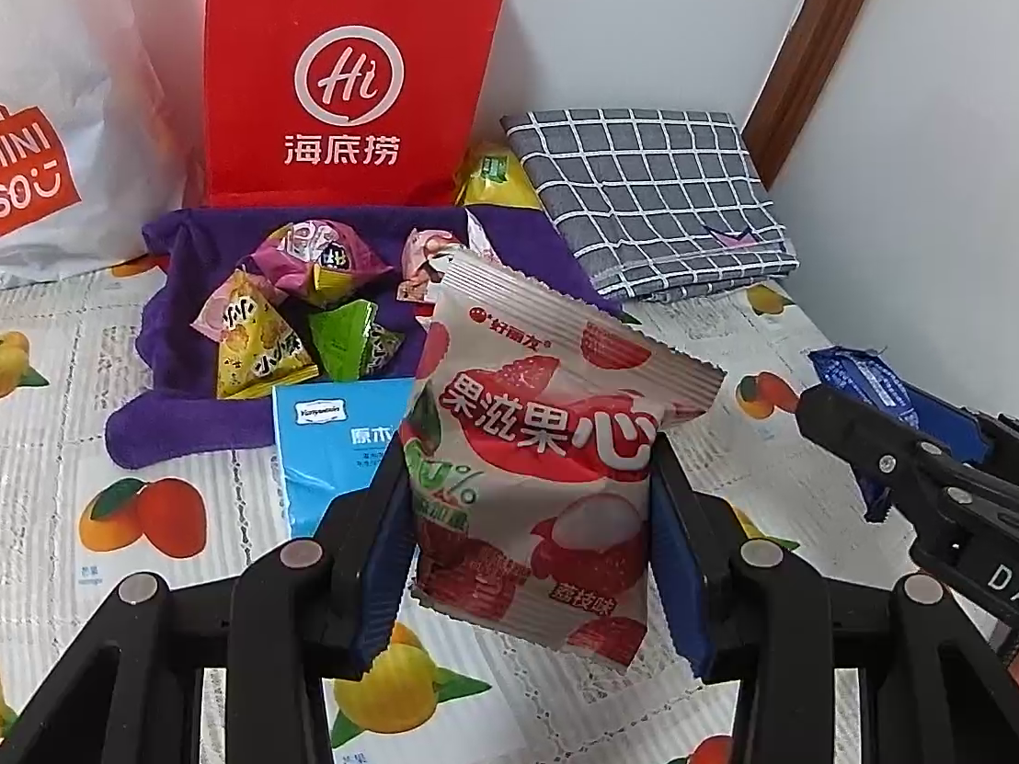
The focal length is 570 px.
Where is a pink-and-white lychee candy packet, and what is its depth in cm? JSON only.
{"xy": [541, 404], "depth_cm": 10.6}
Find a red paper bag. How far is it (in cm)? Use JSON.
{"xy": [347, 30], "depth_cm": 36.2}
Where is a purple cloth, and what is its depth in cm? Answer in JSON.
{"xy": [178, 416], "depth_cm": 27.3}
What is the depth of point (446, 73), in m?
0.420
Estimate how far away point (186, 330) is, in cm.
33.6
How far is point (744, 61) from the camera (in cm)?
66.4
